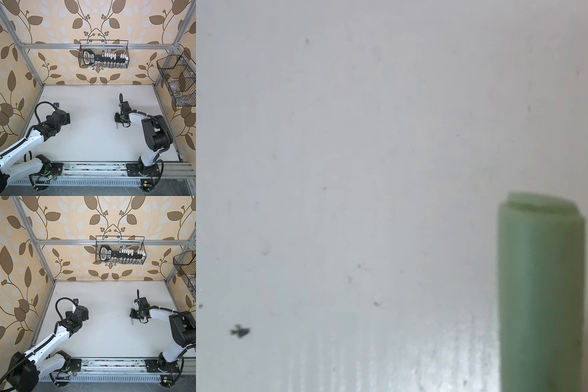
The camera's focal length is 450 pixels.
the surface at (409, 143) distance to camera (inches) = 4
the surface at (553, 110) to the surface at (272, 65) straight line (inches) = 3
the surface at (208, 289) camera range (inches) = 6
